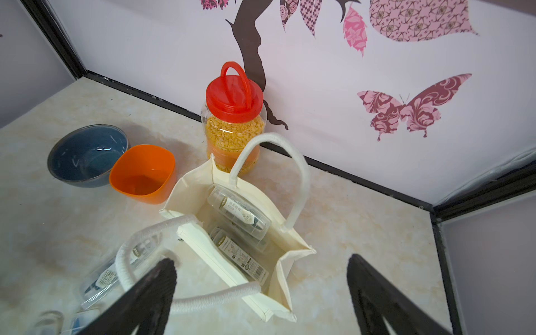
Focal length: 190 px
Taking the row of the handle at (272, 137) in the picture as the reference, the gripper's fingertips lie below it.
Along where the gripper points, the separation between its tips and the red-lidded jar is 27 centimetres.
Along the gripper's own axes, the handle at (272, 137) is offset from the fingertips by 1 centimetre to the right, 1 centimetre up and 15 centimetres forward.
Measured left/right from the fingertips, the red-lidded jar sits 5 centimetres to the left.
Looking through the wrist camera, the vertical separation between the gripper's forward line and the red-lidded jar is 1 centimetre up.
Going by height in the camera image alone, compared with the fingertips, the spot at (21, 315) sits lower.
